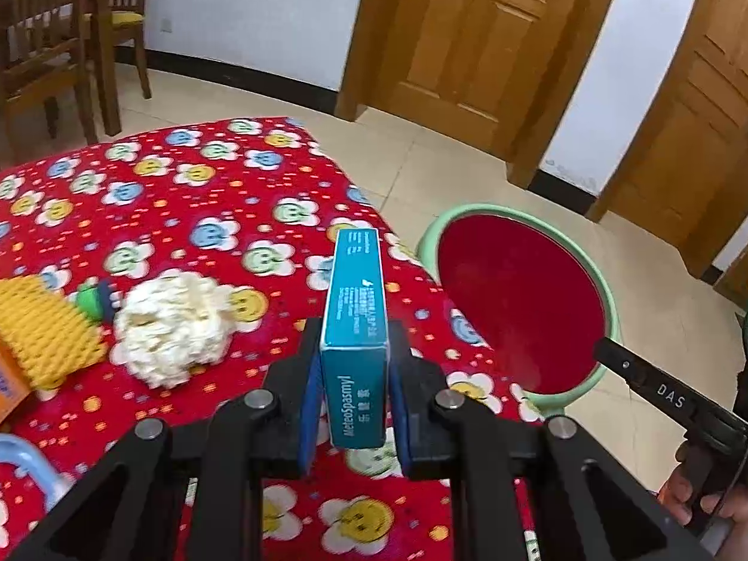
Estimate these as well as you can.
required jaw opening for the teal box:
0.018 meters
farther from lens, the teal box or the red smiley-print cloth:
the red smiley-print cloth
